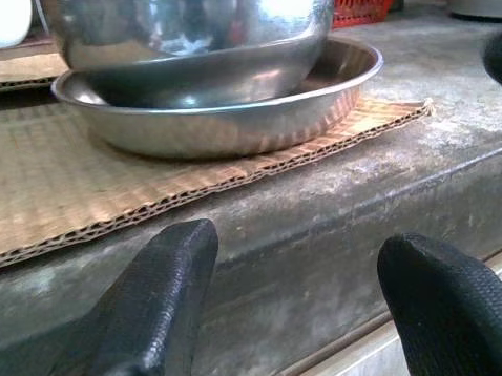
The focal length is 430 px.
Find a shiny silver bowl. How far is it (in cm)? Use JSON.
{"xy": [179, 42], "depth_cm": 17.0}
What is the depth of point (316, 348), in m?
0.198
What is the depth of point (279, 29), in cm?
18.5
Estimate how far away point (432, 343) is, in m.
0.075
